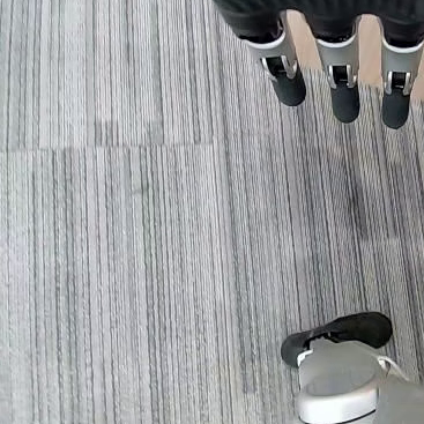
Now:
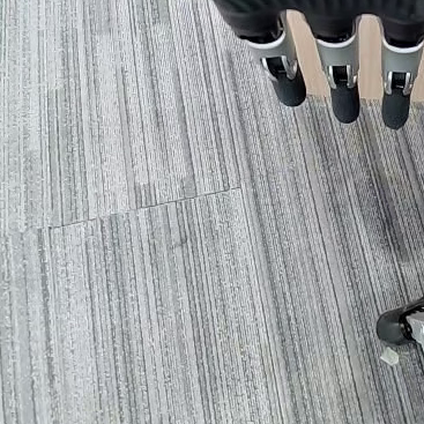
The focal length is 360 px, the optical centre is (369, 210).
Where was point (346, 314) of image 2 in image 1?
[303, 282]
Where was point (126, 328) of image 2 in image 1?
[72, 269]
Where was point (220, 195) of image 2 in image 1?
[189, 147]
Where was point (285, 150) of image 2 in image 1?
[263, 114]
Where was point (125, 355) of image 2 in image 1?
[69, 296]
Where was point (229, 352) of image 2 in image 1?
[182, 305]
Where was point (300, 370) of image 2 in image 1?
[252, 329]
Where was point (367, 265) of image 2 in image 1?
[329, 239]
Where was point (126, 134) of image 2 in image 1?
[90, 63]
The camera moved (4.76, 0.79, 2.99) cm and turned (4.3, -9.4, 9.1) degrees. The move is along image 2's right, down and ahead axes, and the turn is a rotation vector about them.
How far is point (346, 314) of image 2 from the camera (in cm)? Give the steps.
In image 1: (303, 282)
Lens distortion: small
Without the rotation = (303, 282) rotated by (-4.3, 9.4, -9.1) degrees = (376, 314)
Disparity in x = 376 − 346 = 30 px
Pixels from centre = 376 − 369 = 7 px
Depth = (focal length × move right − pixels from centre × move ahead) ÷ disparity = (360 × 4.76 − 7 × 2.99) ÷ 30 = (1713.6 − 20.93) ÷ 30 = 1692.67 ÷ 30 = 56.4 cm
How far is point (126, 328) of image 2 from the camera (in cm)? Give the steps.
In image 1: (72, 269)
Lens distortion: small
Without the rotation = (72, 269) rotated by (-4.3, 9.4, -9.1) degrees = (169, 327)
Disparity in x = 169 − 126 = 43 px
Pixels from centre = 169 − 369 = -200 px
Depth = (focal length × move right − pixels from centre × move ahead) ÷ disparity = (360 × 4.76 − (-200) × 2.99) ÷ 43 = (1713.6 − (-598)) ÷ 43 = 2311.6 ÷ 43 = 53.8 cm
